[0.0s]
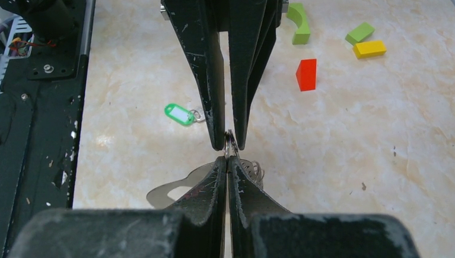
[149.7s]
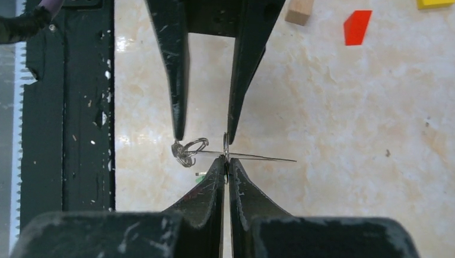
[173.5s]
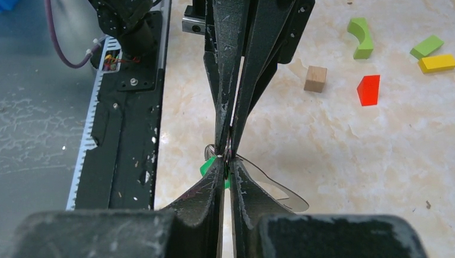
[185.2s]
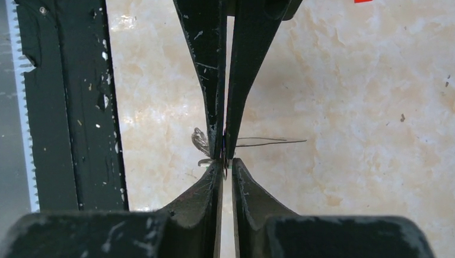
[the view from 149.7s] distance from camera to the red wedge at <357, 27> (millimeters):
352
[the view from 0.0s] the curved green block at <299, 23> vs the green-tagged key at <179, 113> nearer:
green-tagged key
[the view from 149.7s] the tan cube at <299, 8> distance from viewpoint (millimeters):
343
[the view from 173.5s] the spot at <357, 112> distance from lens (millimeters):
407
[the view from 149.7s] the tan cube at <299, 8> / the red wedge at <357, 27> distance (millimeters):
89
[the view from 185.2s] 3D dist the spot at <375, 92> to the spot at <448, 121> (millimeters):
106
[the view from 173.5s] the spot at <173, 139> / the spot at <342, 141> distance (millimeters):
268
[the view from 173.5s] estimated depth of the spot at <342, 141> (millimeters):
388
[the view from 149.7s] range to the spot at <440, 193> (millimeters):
351
